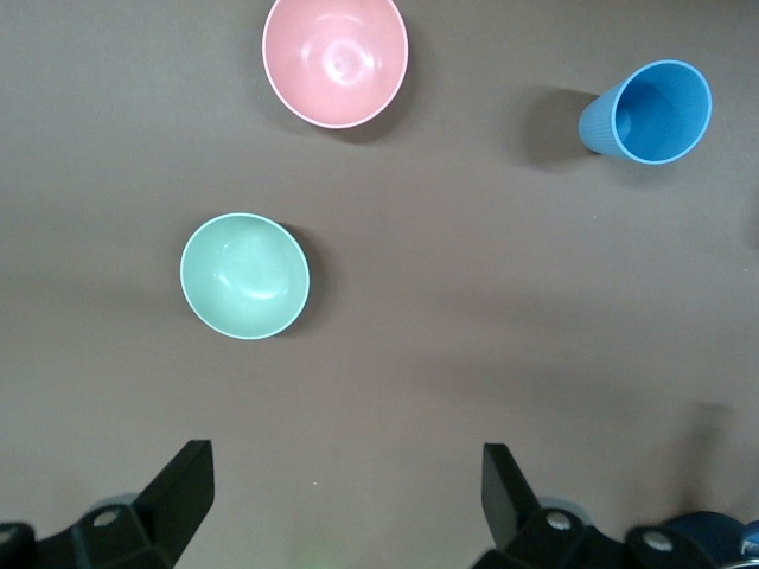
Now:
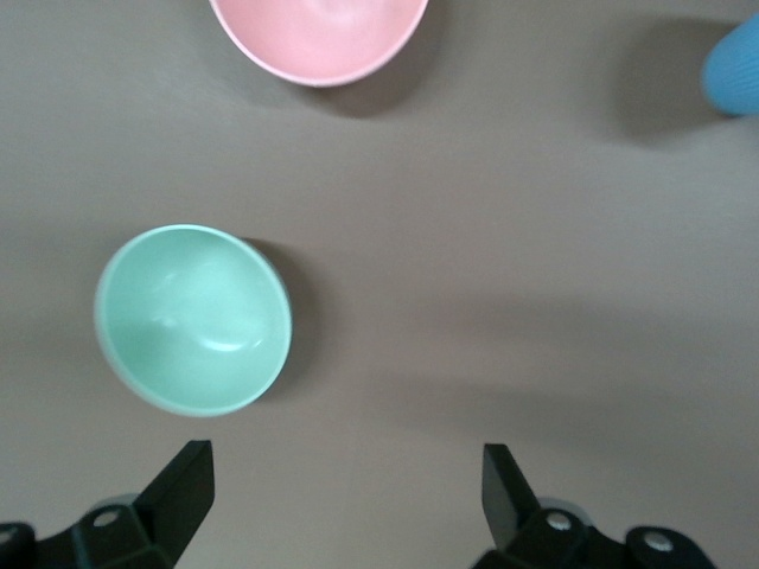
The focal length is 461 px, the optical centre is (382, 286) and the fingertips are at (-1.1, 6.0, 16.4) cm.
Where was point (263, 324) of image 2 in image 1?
[286, 282]
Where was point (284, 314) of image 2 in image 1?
[305, 275]
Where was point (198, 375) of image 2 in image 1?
[239, 313]
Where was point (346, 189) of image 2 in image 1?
[347, 192]
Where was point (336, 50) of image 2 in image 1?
[342, 102]
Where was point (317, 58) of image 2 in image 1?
[330, 107]
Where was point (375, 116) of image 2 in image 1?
[366, 143]
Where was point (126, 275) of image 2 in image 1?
[200, 244]
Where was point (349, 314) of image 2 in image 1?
[346, 278]
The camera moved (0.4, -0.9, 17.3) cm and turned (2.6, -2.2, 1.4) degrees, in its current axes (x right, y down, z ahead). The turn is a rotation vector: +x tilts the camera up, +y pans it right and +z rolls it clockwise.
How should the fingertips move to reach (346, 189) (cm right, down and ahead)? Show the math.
Same point in image 1: (347, 192)
Lens distortion: small
With the camera's turn undone = (347, 192) rotated by (-2.6, 2.2, -1.4) degrees = (363, 214)
Shift in y = 214 - 189 = 25 px
Pixels from centre = 214 - 286 = -72 px
Depth = (focal length · move down - pixels from centre · move ahead) / shift = (461 · (-0.9) - (-72) · 17.3) / 25 = (-414.9 - (-1245.6)) / 25 = 830.7 / 25 = 33.2 cm
Right of the camera = (x - centre x) · depth / focal length = (346 - 382) · 33.2 / 461 = -2.6 cm
Down from the camera = (y - centre y) · depth / focal length = (189 - 286) · 33.2 / 461 = -7.0 cm
Offset = (right, down, depth) - fingertips = (-2.6, -7.0, 33.2) - (-1.1, 6.0, 16.4) = (-1.5, -13.0, 16.8) cm
If I closed now, would that point be between the fingertips? no
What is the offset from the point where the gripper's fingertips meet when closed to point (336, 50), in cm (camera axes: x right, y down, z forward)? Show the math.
Same point in image 1: (342, 102)
Lens distortion: small
With the camera's turn undone = (342, 102) rotated by (-2.6, 2.2, -1.4) degrees = (356, 127)
Shift in y = 127 - 50 = 77 px
Pixels from centre = 127 - 286 = -159 px
Depth = (focal length · move down - pixels from centre · move ahead) / shift = (461 · (-0.9) - (-159) · 17.3) / 77 = (-414.9 - (-2750.7)) / 77 = 2335.8 / 77 = 30.3 cm
Right of the camera ≈ -3.1 cm
Down from the camera ≈ -15.6 cm
Offset = (right, down, depth) - fingertips = (-3.1, -15.6, 30.3) - (-1.1, 6.0, 16.4) = (-2.0, -21.6, 13.9) cm
If I closed now, would that point be between the fingertips? no
